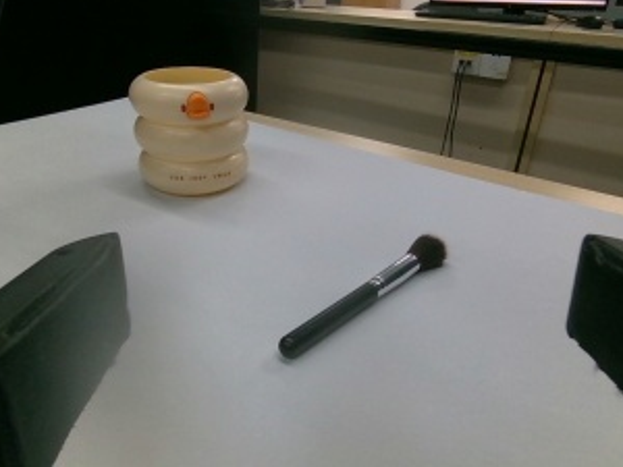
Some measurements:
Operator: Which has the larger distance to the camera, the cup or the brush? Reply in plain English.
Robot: Depth comparison of the cup and the brush: the farther is the cup.
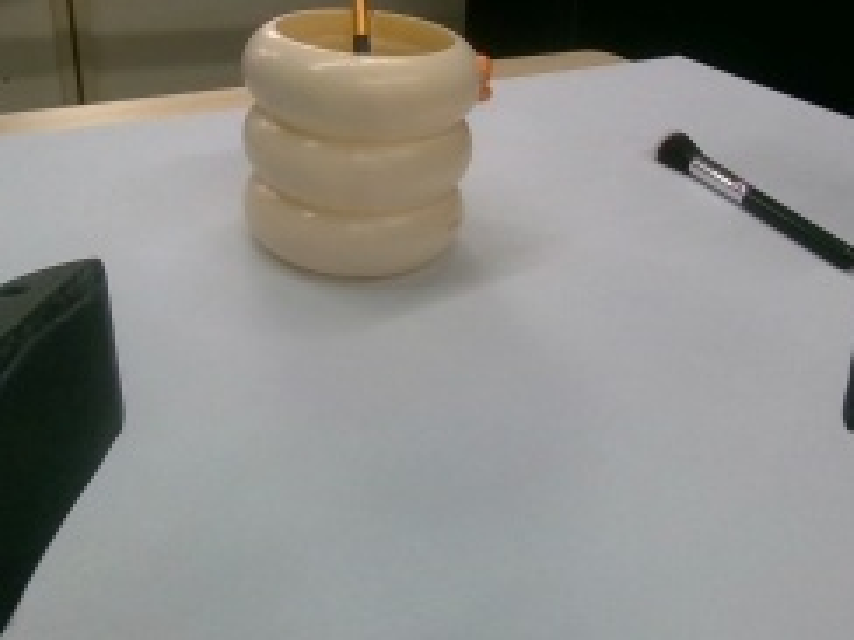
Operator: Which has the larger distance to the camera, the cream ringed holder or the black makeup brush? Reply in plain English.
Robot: Depth comparison of the cream ringed holder and the black makeup brush: the farther is the black makeup brush.
